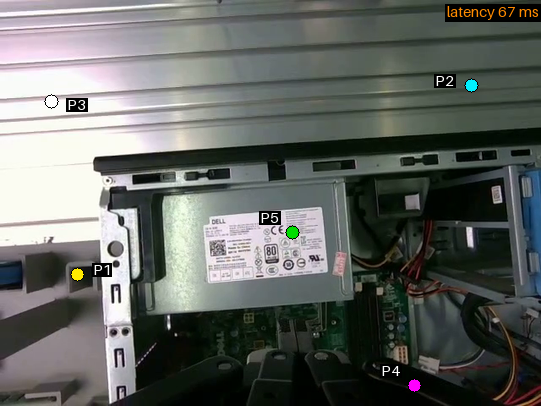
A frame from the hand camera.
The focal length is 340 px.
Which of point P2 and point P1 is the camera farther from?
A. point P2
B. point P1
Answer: A. point P2
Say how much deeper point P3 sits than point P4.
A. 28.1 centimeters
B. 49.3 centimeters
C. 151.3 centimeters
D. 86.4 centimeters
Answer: A. 28.1 centimeters
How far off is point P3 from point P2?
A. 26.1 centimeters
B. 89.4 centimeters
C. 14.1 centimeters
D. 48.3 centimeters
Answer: D. 48.3 centimeters
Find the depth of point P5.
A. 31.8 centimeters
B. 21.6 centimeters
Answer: B. 21.6 centimeters
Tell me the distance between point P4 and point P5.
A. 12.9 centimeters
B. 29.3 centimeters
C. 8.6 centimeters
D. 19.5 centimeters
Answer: A. 12.9 centimeters
